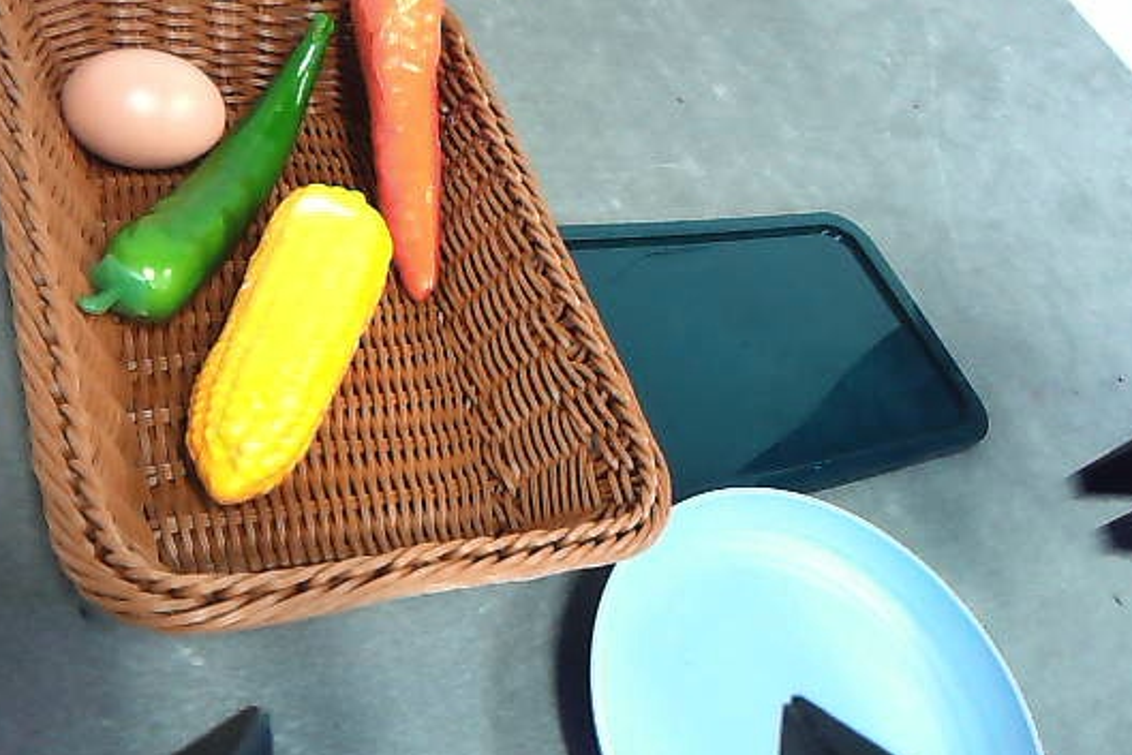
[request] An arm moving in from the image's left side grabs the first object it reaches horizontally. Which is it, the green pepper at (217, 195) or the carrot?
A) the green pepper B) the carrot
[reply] A) the green pepper
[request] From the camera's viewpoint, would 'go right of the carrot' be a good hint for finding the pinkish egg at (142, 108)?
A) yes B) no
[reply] B) no
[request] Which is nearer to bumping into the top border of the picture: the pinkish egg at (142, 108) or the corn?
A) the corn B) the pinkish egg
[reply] B) the pinkish egg
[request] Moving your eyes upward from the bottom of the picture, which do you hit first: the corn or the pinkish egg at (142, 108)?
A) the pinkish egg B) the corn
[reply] B) the corn
